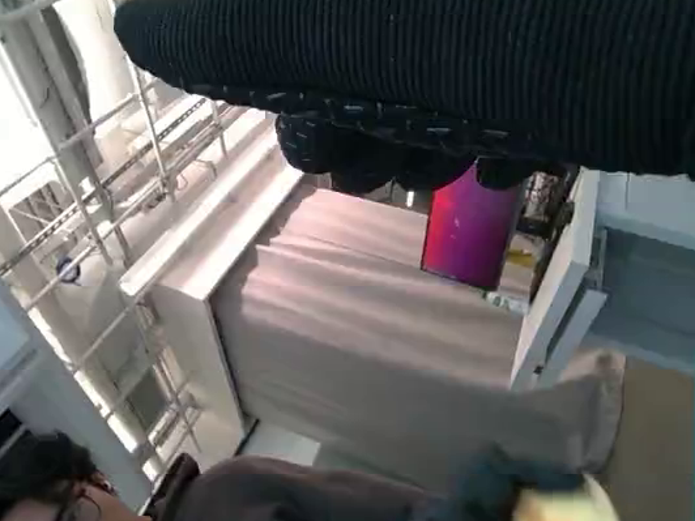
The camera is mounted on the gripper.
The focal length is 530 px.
**From where this photo was taken, how far away is the person at (x=286, y=505)?**
The depth is 67.1cm.

